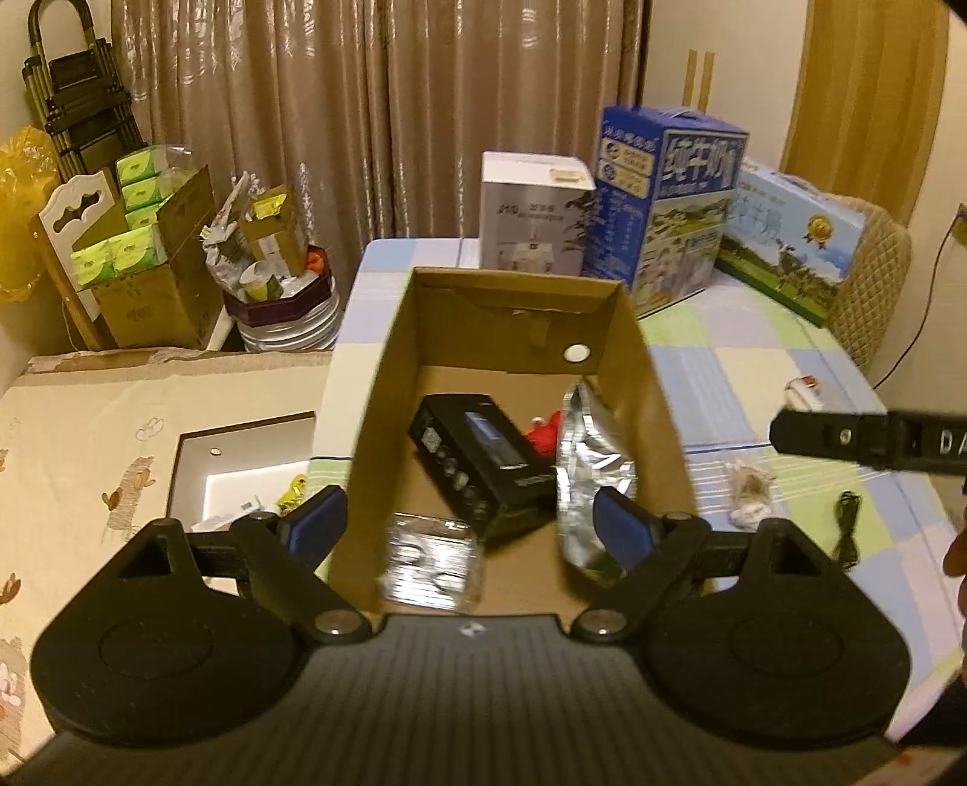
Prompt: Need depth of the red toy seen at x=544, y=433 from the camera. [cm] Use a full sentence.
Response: The red toy seen at x=544, y=433 has a depth from the camera of 40.1 centimeters.

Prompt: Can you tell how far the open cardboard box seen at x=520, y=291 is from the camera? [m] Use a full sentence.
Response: The open cardboard box seen at x=520, y=291 appears at a camera distance of 0.445 meters.

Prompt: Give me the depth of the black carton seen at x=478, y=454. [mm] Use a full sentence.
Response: The black carton seen at x=478, y=454 sits 352 millimeters from the camera.

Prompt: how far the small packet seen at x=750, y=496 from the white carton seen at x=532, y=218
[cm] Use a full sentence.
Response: The vector from the small packet seen at x=750, y=496 to the white carton seen at x=532, y=218 has a length of 39.9 centimeters.

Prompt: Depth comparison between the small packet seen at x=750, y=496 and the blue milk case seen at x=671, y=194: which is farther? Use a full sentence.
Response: Of the small packet seen at x=750, y=496 and the blue milk case seen at x=671, y=194, the one sitting further away is the blue milk case.

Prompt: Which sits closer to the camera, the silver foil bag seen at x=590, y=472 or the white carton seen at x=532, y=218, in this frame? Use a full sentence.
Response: In the comparison between the silver foil bag seen at x=590, y=472 and the white carton seen at x=532, y=218, the closer to the camera is the silver foil bag.

